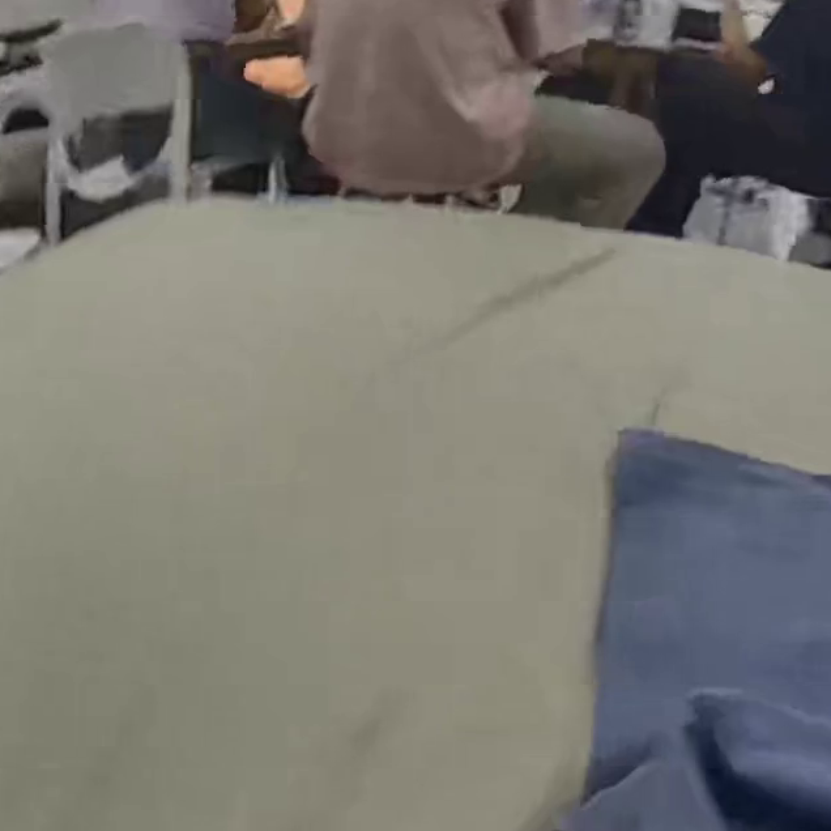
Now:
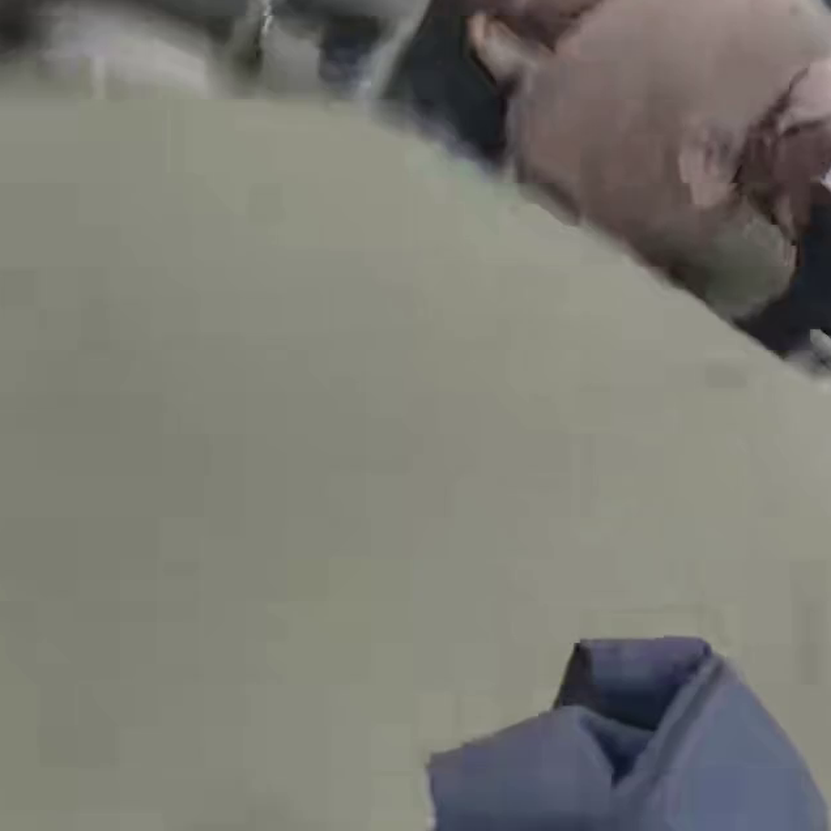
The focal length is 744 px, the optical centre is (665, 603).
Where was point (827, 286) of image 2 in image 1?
[694, 132]
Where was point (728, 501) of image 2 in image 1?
[528, 427]
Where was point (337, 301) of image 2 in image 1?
[139, 427]
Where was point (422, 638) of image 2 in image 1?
[212, 697]
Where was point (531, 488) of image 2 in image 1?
[311, 516]
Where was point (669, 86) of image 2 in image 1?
[433, 36]
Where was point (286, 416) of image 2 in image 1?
[101, 560]
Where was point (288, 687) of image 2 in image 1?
[118, 779]
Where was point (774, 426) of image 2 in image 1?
[603, 319]
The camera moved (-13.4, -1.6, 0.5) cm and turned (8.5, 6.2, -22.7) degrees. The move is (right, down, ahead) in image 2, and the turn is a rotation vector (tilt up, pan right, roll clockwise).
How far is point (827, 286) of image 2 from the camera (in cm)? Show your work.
In image 1: (694, 132)
Lens distortion: too large to triangulate
Estimated depth: about 182.2 cm
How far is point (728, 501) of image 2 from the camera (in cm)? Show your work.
In image 1: (528, 427)
Lens distortion: small
Without the rotation = (528, 427) rotated by (-8.5, -6.2, 22.7) degrees = (507, 481)
Parallax in x = 507 - 728 = -221 px
Pixels from centre = 507 - 665 = -158 px
Depth = (focal length * move right - pixels from centre * move ahead) / parallax = (744 * (-13.4) - (-158) * 0.5) / (-221) = (-9969.6 - (-79)) / (-221) = -9890.6 / (-221) = 44.8 cm
